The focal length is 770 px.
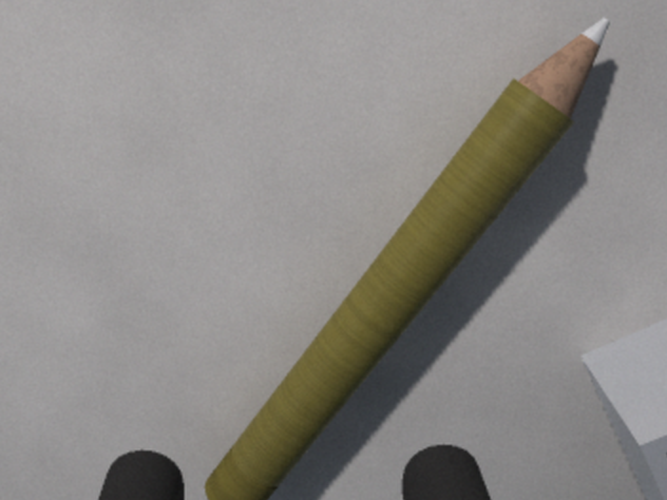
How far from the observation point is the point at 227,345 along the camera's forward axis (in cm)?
18.8

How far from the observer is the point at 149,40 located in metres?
0.161

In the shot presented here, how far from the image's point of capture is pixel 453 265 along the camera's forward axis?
0.167 meters

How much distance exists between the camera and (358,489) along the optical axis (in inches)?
8.08

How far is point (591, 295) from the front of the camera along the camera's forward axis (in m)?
0.186

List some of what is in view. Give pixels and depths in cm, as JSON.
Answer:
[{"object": "marker", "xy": [405, 274], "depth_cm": 16.6}]

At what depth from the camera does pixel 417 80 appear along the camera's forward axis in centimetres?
16.6

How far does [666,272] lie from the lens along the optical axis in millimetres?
184

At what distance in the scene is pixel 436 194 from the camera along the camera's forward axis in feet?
0.537

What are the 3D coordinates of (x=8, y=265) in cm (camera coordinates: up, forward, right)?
(-0.4, 17.8, -7.7)
